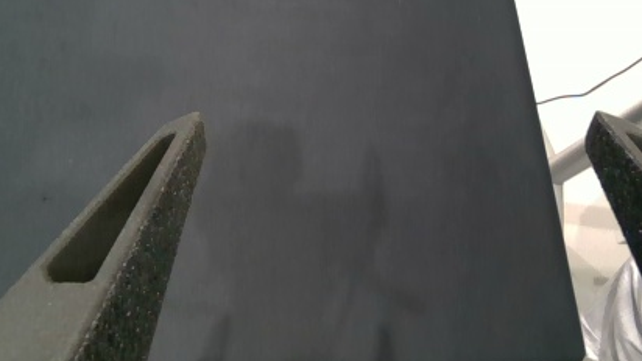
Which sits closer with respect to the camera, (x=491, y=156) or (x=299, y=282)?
(x=299, y=282)

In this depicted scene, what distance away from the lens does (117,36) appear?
377 mm

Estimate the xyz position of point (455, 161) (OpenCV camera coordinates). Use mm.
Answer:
(106, -16, 392)

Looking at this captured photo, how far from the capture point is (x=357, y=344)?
0.336 m

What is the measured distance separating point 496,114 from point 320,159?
0.157 metres

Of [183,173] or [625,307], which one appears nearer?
[183,173]

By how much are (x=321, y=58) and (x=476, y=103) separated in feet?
0.438

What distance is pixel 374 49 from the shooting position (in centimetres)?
41.4

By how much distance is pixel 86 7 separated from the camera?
38.1 centimetres

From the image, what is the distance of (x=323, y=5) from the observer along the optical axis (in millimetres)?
420

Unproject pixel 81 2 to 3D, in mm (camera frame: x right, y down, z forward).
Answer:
(-179, -135, 382)

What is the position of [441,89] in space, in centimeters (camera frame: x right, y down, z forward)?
(10.1, -7.6, 41.2)

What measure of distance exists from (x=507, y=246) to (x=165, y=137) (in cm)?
32.1

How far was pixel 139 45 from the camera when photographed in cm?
37.8

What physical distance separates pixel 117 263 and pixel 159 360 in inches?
10.16

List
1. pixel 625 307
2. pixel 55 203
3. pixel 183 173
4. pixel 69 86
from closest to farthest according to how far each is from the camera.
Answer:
1. pixel 183 173
2. pixel 55 203
3. pixel 69 86
4. pixel 625 307

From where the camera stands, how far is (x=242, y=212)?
0.351 metres

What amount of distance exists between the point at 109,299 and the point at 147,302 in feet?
0.053

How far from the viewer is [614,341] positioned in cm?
81.0

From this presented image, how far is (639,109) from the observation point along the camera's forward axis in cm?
78.6

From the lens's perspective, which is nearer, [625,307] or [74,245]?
[74,245]

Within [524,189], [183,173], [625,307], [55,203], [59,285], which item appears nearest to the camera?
[59,285]

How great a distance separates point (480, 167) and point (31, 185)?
0.316m
